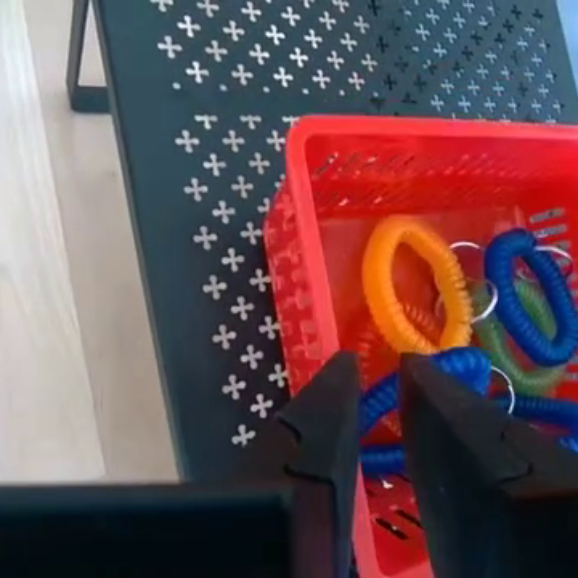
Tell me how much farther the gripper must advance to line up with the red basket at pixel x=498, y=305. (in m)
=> 0.093m or so.
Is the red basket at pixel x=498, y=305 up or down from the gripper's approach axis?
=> For pointing at the red basket at pixel x=498, y=305, the required vertical shift in the gripper's frame is down.
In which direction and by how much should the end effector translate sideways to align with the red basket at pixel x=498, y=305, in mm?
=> For the red basket at pixel x=498, y=305: 53mm to the right.
